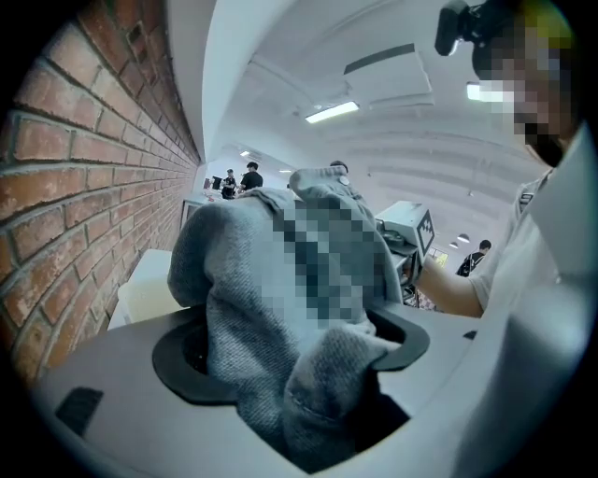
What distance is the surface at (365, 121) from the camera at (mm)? 2315 mm
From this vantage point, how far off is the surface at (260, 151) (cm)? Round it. 288 cm
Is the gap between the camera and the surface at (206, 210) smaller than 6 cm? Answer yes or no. No
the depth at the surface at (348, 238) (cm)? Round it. 10 cm
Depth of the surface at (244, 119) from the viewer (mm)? 2354 mm
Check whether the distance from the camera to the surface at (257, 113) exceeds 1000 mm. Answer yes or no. Yes
